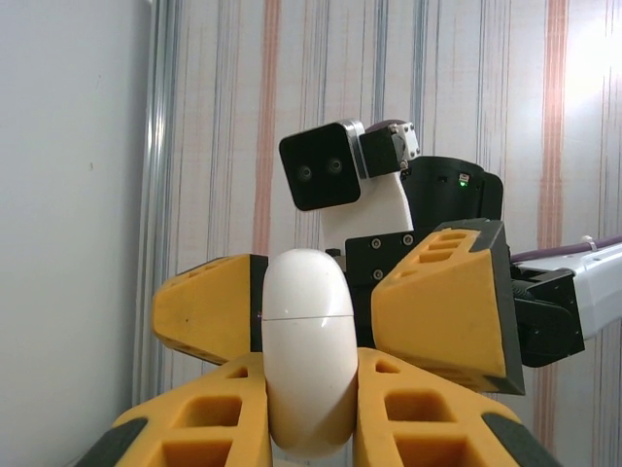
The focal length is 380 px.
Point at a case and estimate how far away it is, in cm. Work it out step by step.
Pixel: (309, 350)
Edges: (263, 356), (355, 349)
Apparent size = sqrt((355 - 263)**2 + (356 - 349)**2) = 92 px
Real size ~ 2.0 cm
Distance from the camera = focal length * real size / apparent size = 380 * 2.0 / 92 = 8.3 cm
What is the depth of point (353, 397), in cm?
8.0
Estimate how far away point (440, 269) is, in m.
0.103
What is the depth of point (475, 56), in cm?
68.3
